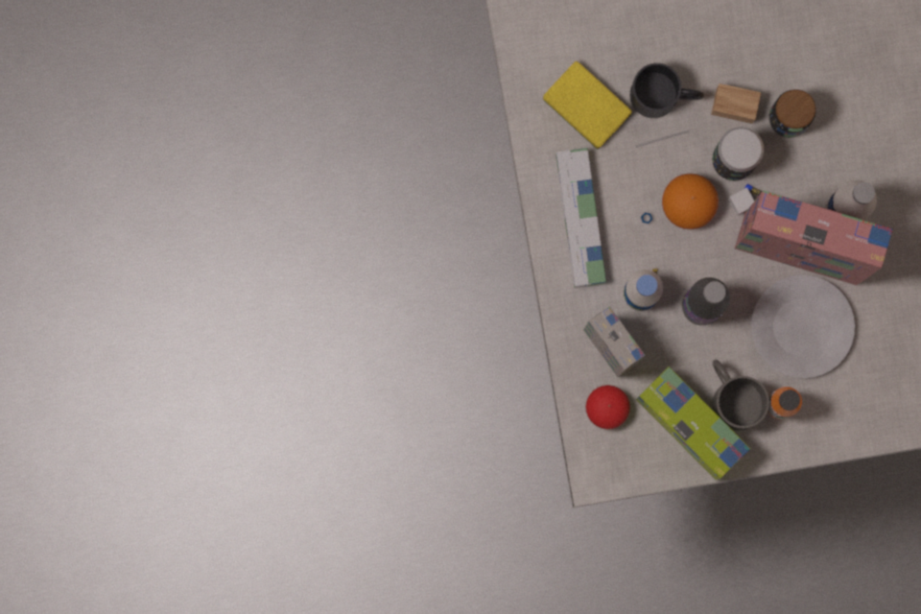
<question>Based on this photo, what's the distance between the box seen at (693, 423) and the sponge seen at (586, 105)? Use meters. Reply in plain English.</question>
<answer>Roughly 0.50 m in a straight line.</answer>
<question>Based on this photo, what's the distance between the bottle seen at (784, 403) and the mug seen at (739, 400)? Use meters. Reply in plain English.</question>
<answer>Roughly 0.14 m in a straight line.</answer>
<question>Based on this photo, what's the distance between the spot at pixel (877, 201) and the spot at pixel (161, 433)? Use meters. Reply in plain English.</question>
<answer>Roughly 1.38 m in a straight line.</answer>
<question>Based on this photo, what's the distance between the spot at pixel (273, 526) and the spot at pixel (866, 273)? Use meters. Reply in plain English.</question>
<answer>Roughly 1.32 m in a straight line.</answer>
